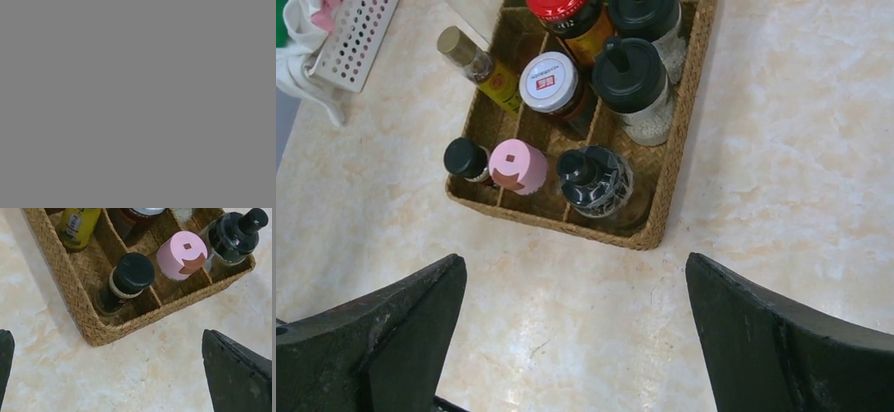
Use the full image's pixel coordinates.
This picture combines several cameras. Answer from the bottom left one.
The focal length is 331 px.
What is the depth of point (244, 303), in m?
0.504
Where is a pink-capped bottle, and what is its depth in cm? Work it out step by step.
Location: (182, 255)
Edge pixels: (162, 273), (200, 238)
Apparent size = √((200 - 162)² + (273 - 238)²) = 52 px
Physical size ≈ 5.8 cm
Depth = focal length · physical size / apparent size = 331 · 5.8 / 52 = 36.9 cm
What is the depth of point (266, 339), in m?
0.493
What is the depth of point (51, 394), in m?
0.373
